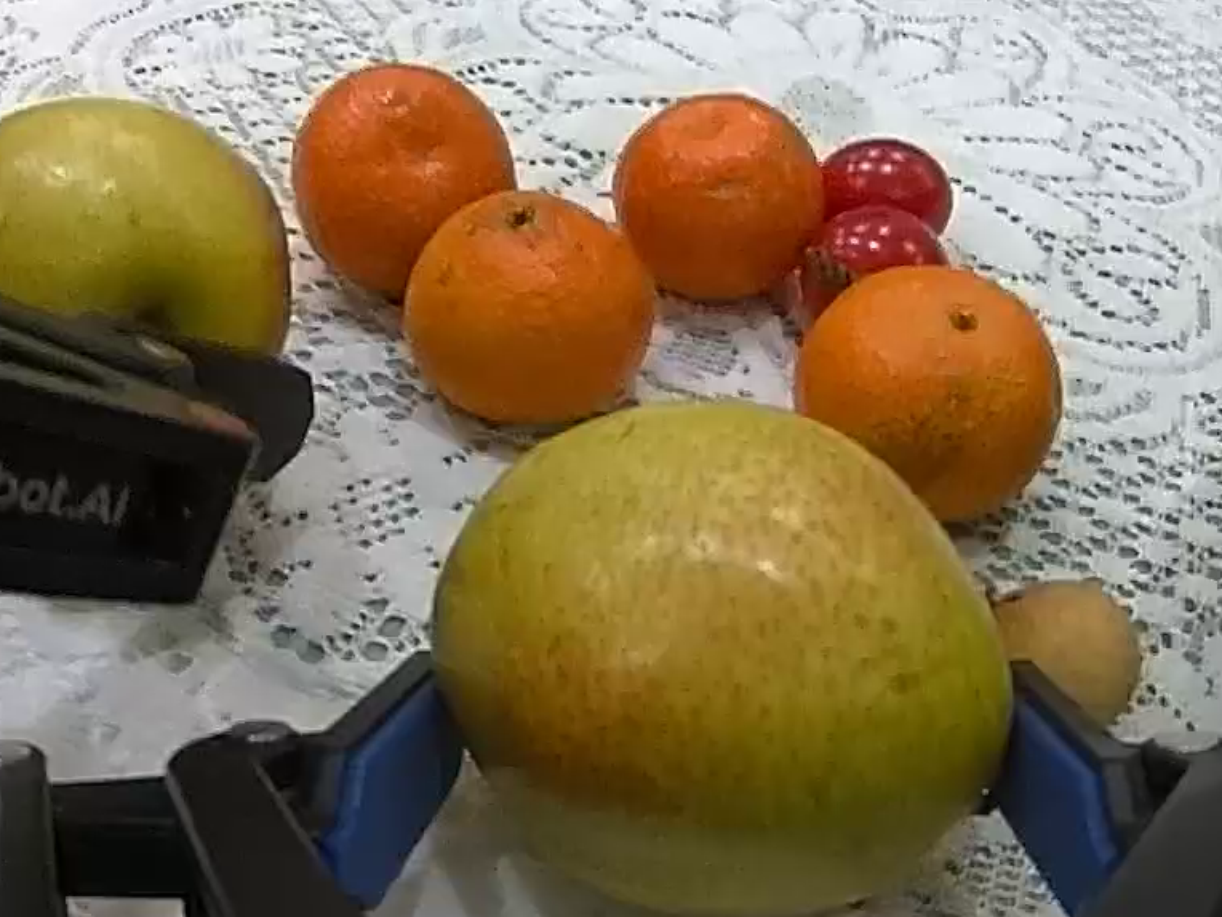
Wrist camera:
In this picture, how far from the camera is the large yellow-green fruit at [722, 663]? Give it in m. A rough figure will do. 0.11
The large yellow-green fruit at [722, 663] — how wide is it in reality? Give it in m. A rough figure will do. 0.05
